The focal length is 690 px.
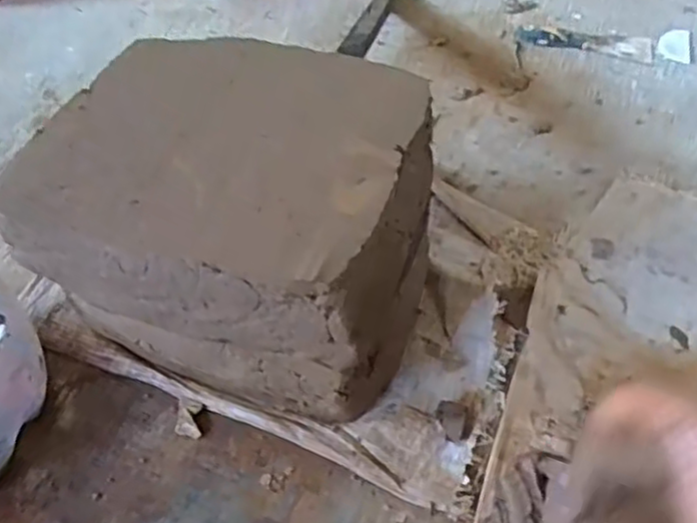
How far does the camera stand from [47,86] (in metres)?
0.999

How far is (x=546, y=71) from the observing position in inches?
38.90

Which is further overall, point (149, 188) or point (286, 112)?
point (286, 112)

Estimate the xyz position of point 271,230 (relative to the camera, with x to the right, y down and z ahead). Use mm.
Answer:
(-54, -21, 477)

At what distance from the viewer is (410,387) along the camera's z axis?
0.669m

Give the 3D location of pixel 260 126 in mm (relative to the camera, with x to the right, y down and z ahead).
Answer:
(-72, -110, 562)

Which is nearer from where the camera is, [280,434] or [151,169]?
[151,169]

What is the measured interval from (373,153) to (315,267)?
118 millimetres

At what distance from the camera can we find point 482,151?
883mm

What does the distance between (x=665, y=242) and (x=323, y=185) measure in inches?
17.59

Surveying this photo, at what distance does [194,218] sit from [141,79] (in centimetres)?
19.1

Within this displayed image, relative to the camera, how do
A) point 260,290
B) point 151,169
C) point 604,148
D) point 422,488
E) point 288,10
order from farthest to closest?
1. point 288,10
2. point 604,148
3. point 422,488
4. point 151,169
5. point 260,290

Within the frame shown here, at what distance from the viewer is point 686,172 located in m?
0.839

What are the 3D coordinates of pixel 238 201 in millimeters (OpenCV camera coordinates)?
(-81, -44, 502)

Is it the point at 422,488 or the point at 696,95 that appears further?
the point at 696,95

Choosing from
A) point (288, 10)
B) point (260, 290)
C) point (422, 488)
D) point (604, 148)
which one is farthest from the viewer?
point (288, 10)

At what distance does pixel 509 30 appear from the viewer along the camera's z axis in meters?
1.048

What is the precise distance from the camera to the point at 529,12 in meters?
1.083

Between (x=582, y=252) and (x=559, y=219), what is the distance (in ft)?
0.181

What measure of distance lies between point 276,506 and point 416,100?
36.6cm

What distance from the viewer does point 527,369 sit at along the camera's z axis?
0.659 metres

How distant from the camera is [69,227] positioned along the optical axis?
19.36 inches

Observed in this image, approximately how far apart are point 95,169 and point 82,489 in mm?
294
